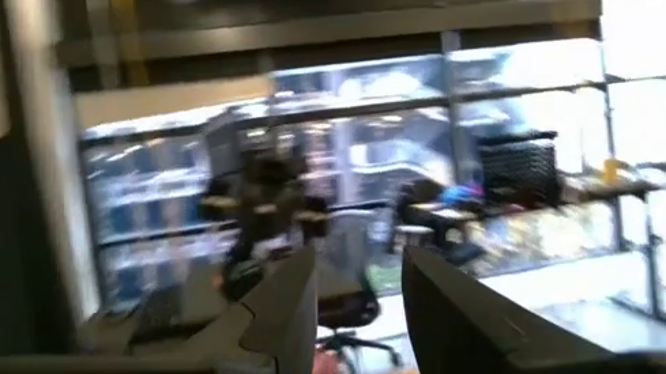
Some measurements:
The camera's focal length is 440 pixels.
the point at (500, 188) depth value:
8.6 ft
viewer distance to the point at (278, 327):
0.2 ft
the point at (497, 82) camera depth:
13.3 ft
the point at (45, 76) distance from lens:
11.9 ft
depth at the point at (127, 195):
12.4 ft
depth at the point at (636, 253):
12.2 ft
